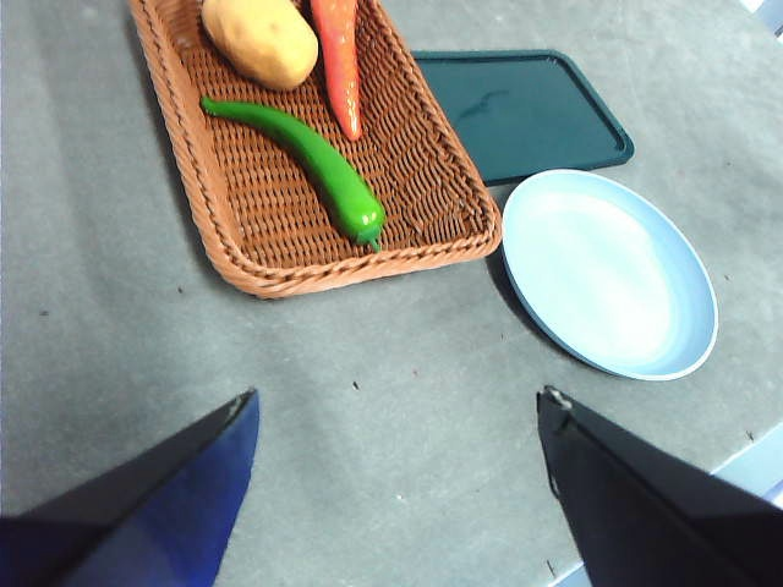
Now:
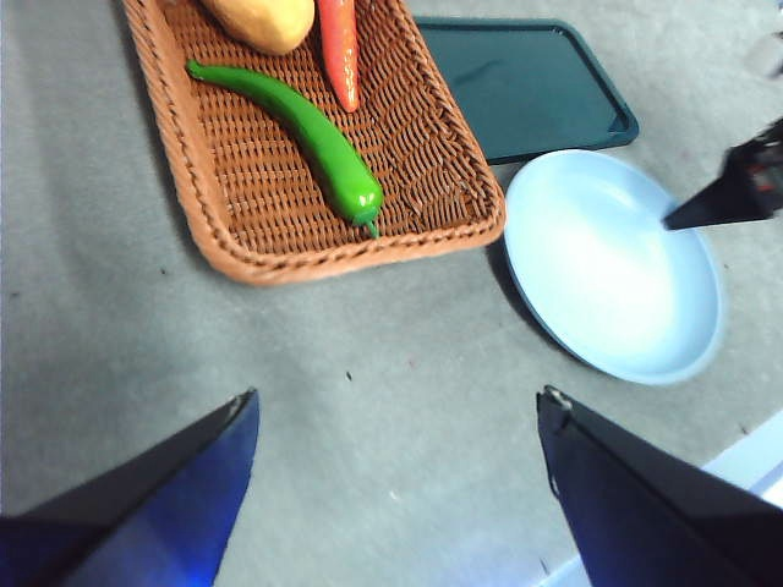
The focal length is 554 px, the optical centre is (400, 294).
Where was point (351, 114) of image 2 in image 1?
[355, 142]
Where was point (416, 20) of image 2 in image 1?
[414, 54]
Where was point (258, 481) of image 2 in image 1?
[270, 483]
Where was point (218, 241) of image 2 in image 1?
[230, 257]
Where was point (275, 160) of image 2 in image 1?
[284, 186]
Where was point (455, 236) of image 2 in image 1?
[453, 249]
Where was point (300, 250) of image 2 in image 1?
[306, 264]
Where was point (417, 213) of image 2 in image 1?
[419, 231]
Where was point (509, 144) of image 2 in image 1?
[509, 167]
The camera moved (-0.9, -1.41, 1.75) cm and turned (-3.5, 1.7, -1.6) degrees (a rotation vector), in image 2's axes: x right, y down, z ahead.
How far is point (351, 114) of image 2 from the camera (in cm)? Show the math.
Match in image 1: (355, 142)
Lens distortion: small
Corrected for the turn = (355, 142) rotated by (3.5, -1.7, 1.6) degrees = (342, 103)
Parallax in y = 103 - 114 = -11 px
Pixels from centre = 103 - 294 = -191 px
Depth = (focal length · move down - pixels from centre · move ahead) / parallax = (554 · (-1.41) - (-191) · 1.75) / (-11) = (-781.14 - (-334.25)) / (-11) = -446.89 / (-11) = 40.6 cm
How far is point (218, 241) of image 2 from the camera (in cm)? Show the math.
Match in image 1: (230, 257)
Lens distortion: small
Corrected for the turn = (230, 257) rotated by (3.5, -1.7, 1.6) degrees = (212, 217)
Parallax in y = 217 - 241 = -24 px
Pixels from centre = 217 - 294 = -77 px
Depth = (focal length · move down - pixels from centre · move ahead) / parallax = (554 · (-1.41) - (-77) · 1.75) / (-24) = (-781.14 - (-134.75)) / (-24) = -646.39 / (-24) = 26.9 cm
